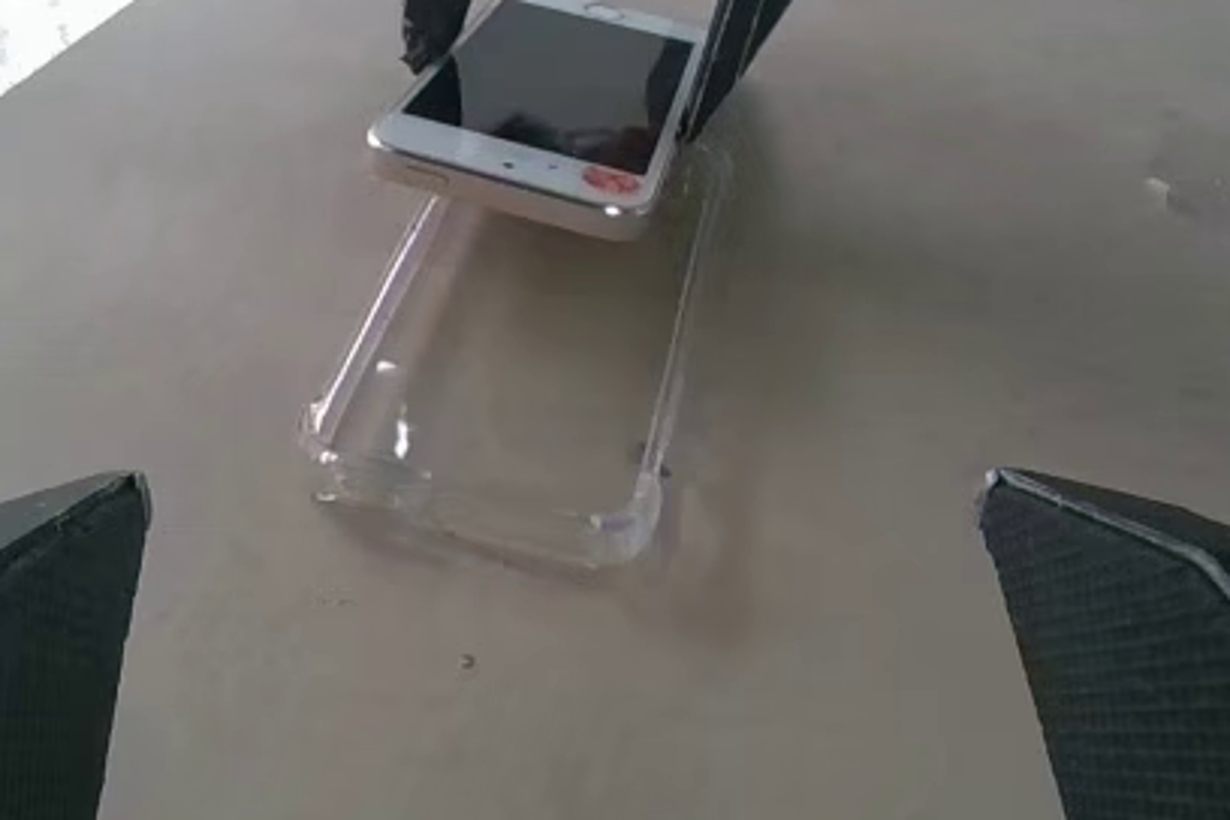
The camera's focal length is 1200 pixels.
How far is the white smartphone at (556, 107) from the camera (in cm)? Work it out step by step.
Real size ~ 5.3 cm
Edge pixels: (427, 72), (677, 141)
Size in the image = sqrt((677 - 427)**2 + (141 - 72)**2) = 259 px
Distance from the camera = focal length * real size / size in the image = 1200 * 5.3 / 259 = 24.6 cm
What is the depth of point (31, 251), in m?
0.234
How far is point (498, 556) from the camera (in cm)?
18.7
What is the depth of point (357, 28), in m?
0.303
